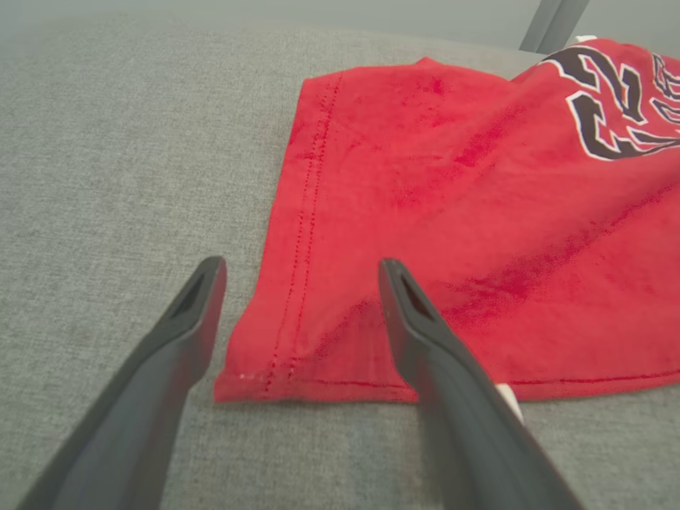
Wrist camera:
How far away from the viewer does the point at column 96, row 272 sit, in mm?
130 mm
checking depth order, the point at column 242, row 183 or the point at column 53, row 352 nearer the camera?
The point at column 53, row 352
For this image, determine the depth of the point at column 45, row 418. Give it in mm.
100 mm
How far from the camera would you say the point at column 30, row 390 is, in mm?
103 mm
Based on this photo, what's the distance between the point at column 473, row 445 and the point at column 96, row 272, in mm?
131 mm
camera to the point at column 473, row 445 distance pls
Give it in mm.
65 mm
